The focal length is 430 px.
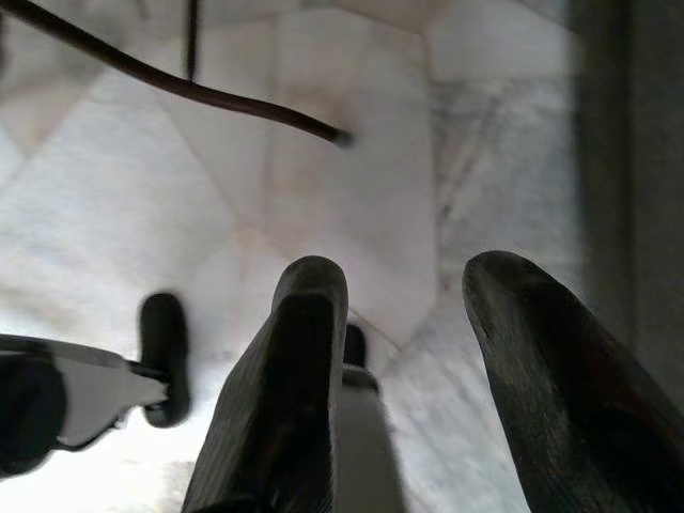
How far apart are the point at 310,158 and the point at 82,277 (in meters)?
0.389

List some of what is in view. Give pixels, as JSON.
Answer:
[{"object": "dark cable", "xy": [182, 91]}, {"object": "pale tiled floor", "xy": [353, 182]}]

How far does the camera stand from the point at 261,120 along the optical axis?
65.3cm

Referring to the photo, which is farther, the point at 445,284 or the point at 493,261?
the point at 445,284

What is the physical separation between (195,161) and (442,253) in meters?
0.398

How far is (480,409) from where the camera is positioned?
2.057ft

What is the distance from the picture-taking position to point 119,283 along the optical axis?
0.646 meters

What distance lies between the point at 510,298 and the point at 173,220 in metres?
0.641

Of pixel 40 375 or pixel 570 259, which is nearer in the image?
pixel 40 375

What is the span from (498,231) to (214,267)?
1.402 ft

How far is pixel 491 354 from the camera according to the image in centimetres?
8.7

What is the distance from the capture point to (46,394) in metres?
0.355

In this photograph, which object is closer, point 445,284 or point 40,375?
point 40,375

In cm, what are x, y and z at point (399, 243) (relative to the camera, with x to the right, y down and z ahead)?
(8.1, -1.2, 64.2)

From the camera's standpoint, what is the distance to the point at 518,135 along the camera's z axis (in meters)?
0.651

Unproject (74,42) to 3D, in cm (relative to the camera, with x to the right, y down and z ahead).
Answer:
(-26.4, -20.4, 41.7)

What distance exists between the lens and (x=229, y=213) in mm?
647

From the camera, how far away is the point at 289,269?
0.101 m
